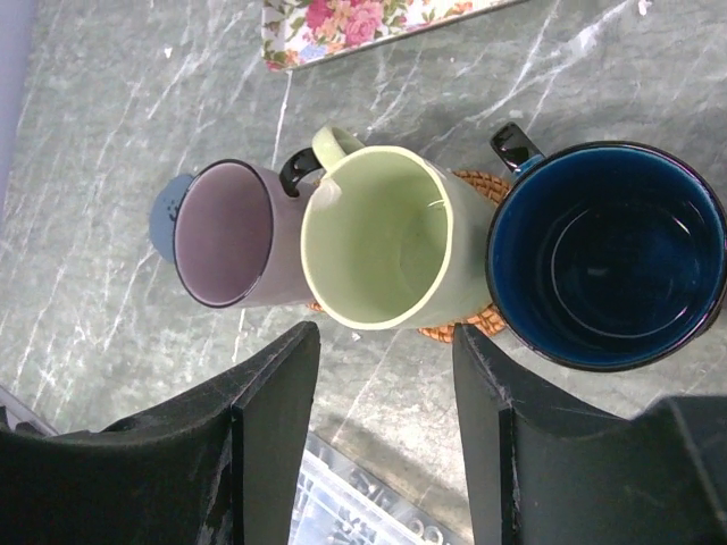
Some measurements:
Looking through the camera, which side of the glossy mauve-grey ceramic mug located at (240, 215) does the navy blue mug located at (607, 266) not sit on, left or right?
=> left
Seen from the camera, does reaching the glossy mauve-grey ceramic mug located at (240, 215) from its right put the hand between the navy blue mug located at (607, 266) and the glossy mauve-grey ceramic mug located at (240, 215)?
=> yes
